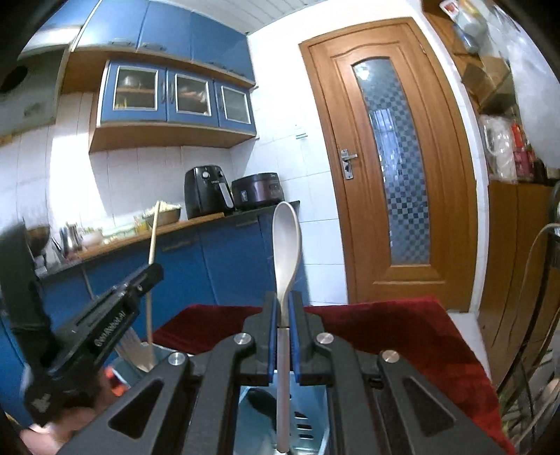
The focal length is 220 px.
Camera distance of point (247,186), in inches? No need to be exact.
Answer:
~50 inches
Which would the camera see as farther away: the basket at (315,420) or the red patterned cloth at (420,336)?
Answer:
the red patterned cloth
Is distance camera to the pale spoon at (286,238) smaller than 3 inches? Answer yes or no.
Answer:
no
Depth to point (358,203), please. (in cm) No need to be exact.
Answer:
~120 centimetres
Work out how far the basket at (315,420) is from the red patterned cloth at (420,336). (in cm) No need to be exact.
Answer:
~20 centimetres
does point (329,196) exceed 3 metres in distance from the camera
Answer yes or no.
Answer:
no
